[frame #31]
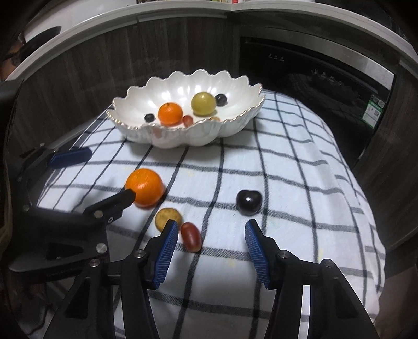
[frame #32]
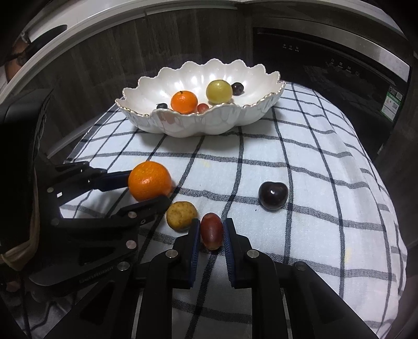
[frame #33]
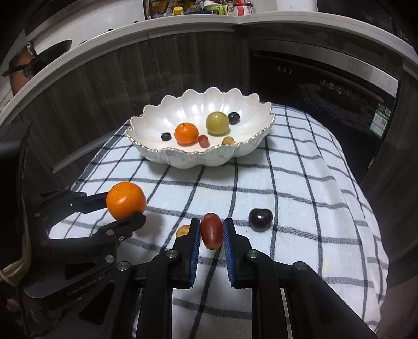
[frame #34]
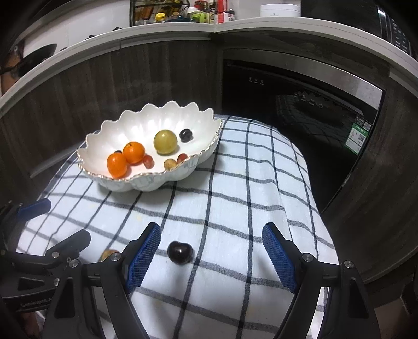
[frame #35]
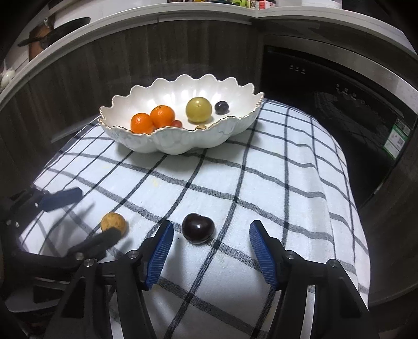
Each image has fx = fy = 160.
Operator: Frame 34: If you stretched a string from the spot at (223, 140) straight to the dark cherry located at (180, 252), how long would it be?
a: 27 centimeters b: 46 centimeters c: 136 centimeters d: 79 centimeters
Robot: a
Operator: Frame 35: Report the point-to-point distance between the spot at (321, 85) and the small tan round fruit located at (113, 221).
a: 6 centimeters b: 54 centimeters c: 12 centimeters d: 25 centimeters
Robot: b
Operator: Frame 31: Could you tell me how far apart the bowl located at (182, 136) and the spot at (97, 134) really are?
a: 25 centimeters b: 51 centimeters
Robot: a
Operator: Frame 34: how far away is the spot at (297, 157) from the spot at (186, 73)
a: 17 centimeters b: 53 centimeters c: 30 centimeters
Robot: b
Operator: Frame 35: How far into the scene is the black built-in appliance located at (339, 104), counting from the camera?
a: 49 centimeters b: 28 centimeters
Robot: b
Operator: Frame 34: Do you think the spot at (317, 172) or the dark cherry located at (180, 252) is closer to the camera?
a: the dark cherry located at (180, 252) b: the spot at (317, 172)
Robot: a
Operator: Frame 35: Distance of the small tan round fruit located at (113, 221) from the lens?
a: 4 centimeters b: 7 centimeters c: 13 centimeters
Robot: c
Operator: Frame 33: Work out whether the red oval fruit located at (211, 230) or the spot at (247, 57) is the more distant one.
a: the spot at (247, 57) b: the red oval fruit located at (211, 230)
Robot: a
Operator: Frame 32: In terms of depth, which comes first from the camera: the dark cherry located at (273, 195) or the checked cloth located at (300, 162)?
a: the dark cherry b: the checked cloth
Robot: a
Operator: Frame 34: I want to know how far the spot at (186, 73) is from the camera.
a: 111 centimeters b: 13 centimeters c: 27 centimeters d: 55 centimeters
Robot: d
